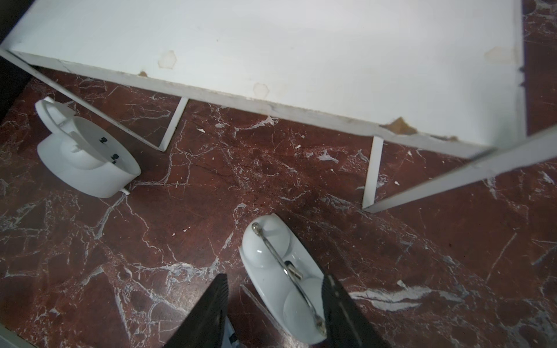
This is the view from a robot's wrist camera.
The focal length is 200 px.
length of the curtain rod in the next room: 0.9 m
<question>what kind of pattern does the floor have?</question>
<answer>it's a reddish-brown marble look with pale veins running through it.</answer>
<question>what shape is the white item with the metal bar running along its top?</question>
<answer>long with rounded ends</answer>
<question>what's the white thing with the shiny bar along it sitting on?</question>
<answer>the floor</answer>
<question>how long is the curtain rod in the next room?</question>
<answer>0.9 m</answer>
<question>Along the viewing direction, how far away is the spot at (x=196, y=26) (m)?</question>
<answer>around 0.113 m</answer>
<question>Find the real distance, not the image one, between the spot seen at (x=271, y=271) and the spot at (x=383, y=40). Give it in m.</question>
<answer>around 0.143 m</answer>
